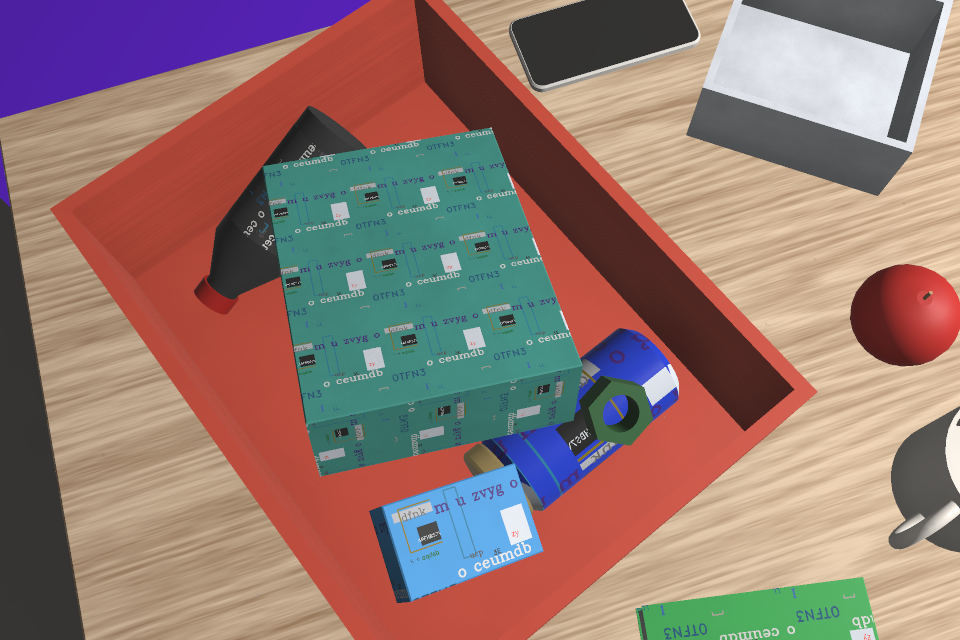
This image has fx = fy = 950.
1. Looking at this photo, what's the depth of the nut at (631, 418), in cm? Round it. Just the number.
61
2. Find the distance between the phone at (599, 38) and the camera. Measure in cm. Round it. Just the number.
79
3. Which is farther out, the mug at (929, 485) or the spot at pixel (783, 148)?
spot at pixel (783, 148)
4. Of the box at (455, 533) and the spot at pixel (105, 144), which is a longer way from the camera?
spot at pixel (105, 144)
5. depth from camera for the spot at pixel (577, 232)
Measure in cm. Round it. Just the number.
71
6. For this image, determine the depth of the spot at pixel (855, 334). Measure in cm. Round it. Just the number.
68
7. Find the depth of the spot at pixel (369, 333). Measure in cm. Round it. Just the number.
53
